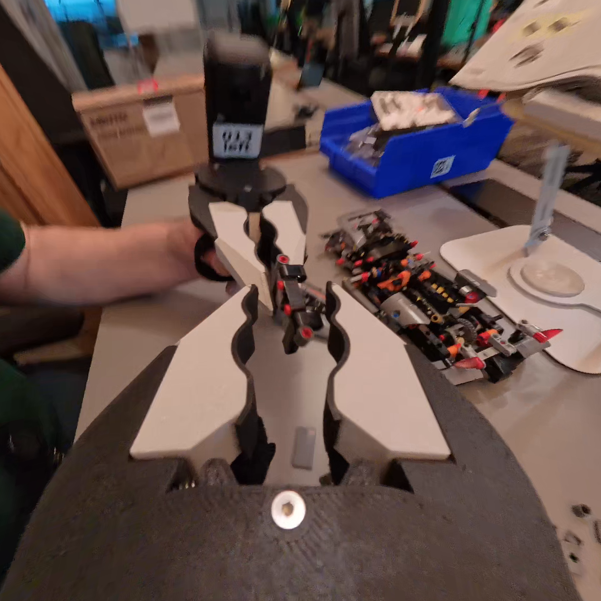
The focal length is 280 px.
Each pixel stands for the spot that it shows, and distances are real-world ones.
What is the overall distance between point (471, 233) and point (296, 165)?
0.402 meters

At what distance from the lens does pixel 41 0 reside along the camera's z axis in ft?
12.407

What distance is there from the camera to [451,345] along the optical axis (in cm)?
28.2

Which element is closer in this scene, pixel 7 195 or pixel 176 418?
pixel 176 418

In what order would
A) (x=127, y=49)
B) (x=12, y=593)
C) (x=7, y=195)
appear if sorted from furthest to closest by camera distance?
(x=127, y=49) → (x=7, y=195) → (x=12, y=593)

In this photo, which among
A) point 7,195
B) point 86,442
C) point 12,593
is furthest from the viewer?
point 7,195

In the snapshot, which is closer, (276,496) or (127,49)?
(276,496)

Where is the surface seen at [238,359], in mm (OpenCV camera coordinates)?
(-19, 18, 86)

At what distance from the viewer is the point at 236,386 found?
7.6 centimetres

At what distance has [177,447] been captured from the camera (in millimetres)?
61

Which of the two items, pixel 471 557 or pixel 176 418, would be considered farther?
pixel 176 418

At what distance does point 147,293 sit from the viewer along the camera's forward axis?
14.25 inches

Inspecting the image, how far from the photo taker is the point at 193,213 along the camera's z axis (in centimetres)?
20.2

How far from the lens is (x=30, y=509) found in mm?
239

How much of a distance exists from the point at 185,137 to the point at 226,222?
0.538 m

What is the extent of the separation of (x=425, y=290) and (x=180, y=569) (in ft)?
1.045

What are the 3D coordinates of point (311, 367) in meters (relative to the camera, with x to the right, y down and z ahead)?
(0.011, 0.070, 0.291)

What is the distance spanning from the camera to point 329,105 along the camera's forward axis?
1010 mm

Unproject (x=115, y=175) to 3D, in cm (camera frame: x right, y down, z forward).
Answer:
(-38.0, -25.5, 58.1)

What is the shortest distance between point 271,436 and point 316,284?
201 mm

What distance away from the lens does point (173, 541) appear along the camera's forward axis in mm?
43

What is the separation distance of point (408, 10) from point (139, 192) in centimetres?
302.9

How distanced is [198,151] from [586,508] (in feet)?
2.545
